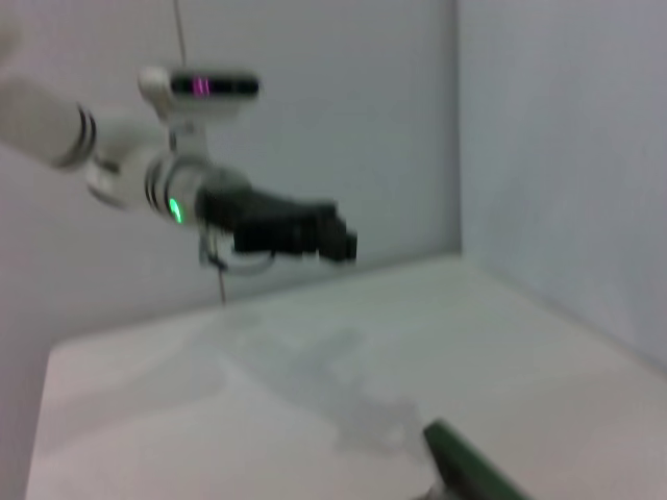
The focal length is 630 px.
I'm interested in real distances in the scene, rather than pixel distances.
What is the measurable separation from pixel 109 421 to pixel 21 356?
26.9 cm

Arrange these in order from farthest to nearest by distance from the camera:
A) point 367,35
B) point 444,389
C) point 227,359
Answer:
1. point 367,35
2. point 227,359
3. point 444,389

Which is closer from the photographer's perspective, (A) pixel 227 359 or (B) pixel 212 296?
(A) pixel 227 359

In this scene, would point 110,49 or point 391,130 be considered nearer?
point 110,49

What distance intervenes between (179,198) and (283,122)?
1.125 ft

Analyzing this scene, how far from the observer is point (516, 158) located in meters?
0.771

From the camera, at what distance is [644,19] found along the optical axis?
549mm

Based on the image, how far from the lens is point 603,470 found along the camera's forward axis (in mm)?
504

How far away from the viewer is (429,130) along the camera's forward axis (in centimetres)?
89.7

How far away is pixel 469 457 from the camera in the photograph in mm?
407

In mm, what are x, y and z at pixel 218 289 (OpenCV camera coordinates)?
(-169, 50, 872)

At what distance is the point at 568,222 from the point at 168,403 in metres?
0.470

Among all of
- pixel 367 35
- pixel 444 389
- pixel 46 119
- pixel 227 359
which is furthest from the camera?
pixel 367 35

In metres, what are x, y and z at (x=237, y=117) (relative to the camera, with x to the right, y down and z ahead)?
(-0.133, -0.174, 0.813)

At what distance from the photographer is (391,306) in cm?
80.8

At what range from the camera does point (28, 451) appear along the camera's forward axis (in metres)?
0.862

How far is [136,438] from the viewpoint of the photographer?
0.603 meters

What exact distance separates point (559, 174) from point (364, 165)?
0.917ft

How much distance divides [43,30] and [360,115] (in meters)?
0.395

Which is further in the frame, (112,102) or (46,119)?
(112,102)

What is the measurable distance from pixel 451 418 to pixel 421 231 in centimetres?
40.1

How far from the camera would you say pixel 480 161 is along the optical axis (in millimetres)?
850

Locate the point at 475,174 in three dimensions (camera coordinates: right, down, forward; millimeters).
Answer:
(186, -108, 868)
